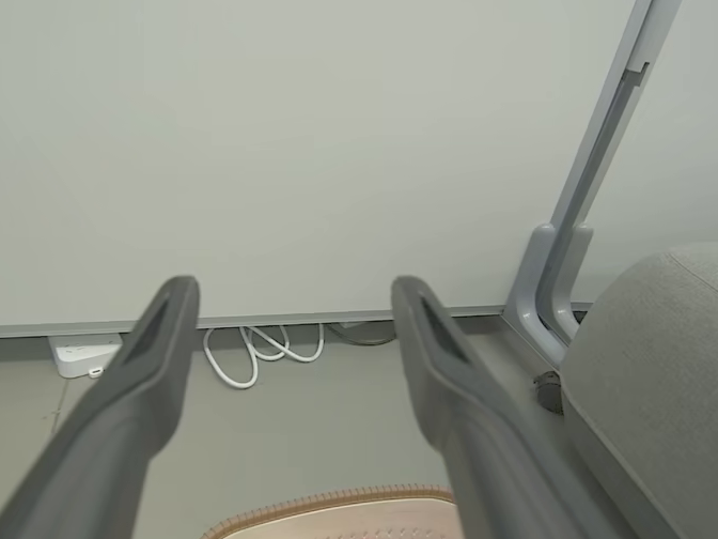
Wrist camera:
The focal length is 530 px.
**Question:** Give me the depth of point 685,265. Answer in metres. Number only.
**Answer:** 0.60

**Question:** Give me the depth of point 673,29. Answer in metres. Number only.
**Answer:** 0.75

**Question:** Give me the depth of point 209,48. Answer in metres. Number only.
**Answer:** 0.57

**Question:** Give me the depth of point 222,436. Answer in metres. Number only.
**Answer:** 0.69

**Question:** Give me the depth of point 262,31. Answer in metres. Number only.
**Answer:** 0.58

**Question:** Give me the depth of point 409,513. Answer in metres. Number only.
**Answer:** 0.50

